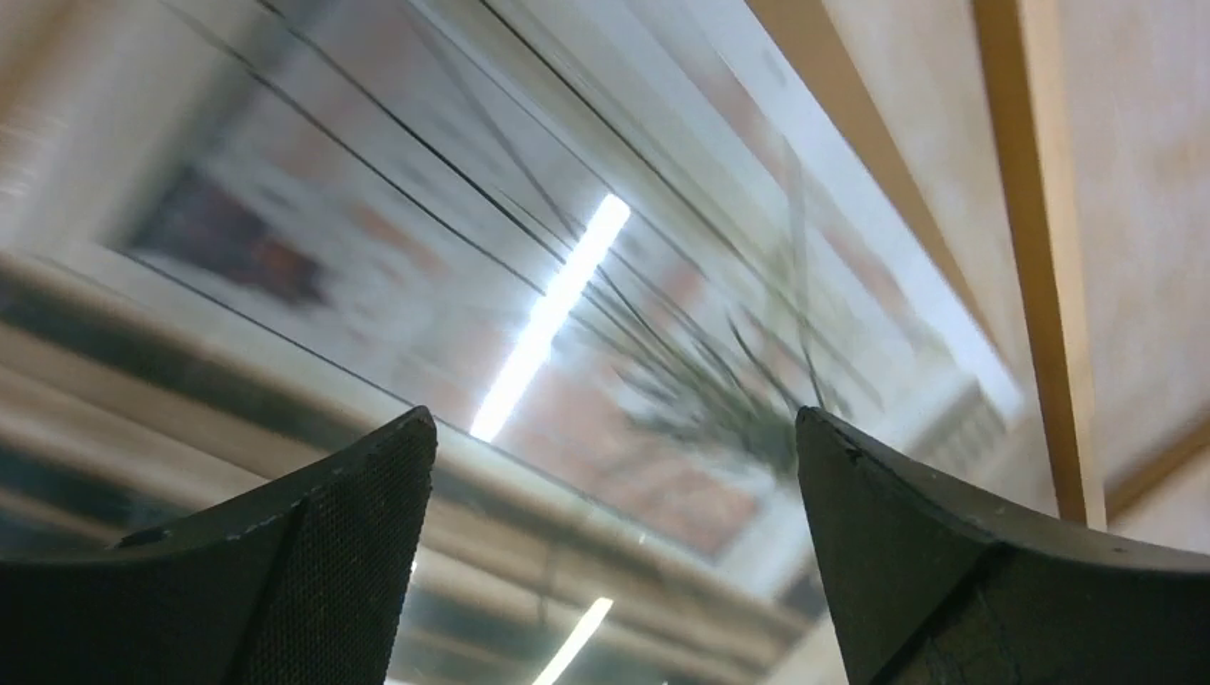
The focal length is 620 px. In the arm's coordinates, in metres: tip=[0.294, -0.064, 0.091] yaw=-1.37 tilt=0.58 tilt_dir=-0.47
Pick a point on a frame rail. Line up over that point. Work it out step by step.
Frame rail: at (1042, 257)
Where the gripper would land: (534, 315)
Error right in the picture ≈ 0.232 m
Error up in the picture ≈ 0.000 m
Picture right, in the arm's axes = (cos(yaw), sin(yaw)) = (cos(-1.37), sin(-1.37)) = (0.199, -0.980)
Picture up, in the arm's axes = (-sin(yaw), cos(yaw)) = (0.980, 0.199)
Move = error right · picture right + error up · picture up = 0.232 · (0.199, -0.980) + 0.000 · (0.980, 0.199) = (0.046, -0.227) m
Target = tip + move = (0.294, -0.064) + (0.046, -0.227) = (0.340, -0.291) m
Length of the move = √(0.046² + (-0.227)²) = 0.232 m
Lined up before moving (within 0.02 m)? 0.232 ≥ 0.02, so no
